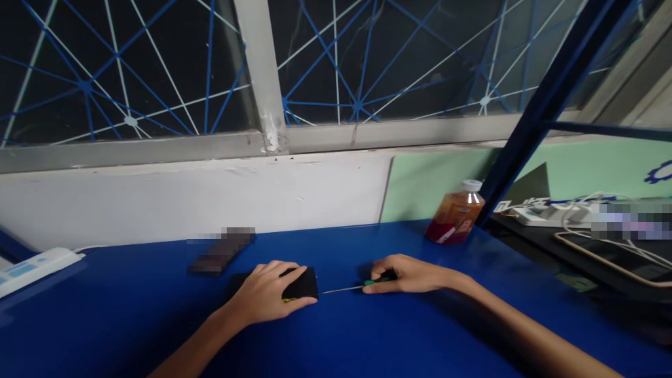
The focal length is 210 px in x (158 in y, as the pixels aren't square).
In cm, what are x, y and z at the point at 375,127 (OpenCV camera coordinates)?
(8.9, -19.0, 54.6)

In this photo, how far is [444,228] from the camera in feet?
1.507

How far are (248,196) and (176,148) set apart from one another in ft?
0.696

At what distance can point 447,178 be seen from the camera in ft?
1.757

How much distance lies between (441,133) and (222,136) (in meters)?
0.519

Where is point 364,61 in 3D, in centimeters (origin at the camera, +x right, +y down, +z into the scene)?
(5.1, -33.3, 46.9)

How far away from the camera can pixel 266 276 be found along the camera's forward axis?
295 millimetres

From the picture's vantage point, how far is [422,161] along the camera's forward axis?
49.1 cm

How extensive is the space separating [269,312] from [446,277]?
25.0 centimetres

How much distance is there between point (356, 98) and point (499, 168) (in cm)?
36.8

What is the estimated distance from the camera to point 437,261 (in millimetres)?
528

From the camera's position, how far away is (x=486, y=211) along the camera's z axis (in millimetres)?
589

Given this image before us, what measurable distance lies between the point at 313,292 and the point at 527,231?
1.805 ft

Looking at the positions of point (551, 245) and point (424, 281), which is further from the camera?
point (551, 245)

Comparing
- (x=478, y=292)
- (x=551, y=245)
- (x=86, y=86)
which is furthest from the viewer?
(x=551, y=245)

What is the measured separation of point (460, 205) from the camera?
1.388ft

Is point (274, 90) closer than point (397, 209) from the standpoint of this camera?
Yes

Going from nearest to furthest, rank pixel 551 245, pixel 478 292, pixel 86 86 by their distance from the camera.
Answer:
pixel 478 292 < pixel 86 86 < pixel 551 245

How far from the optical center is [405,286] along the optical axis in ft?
0.960

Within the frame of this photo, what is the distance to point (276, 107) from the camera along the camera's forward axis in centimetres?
42.8

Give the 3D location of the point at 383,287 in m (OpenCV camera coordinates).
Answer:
(0.068, 0.193, 0.306)

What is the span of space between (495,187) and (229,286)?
629mm

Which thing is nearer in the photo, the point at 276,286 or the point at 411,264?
the point at 276,286
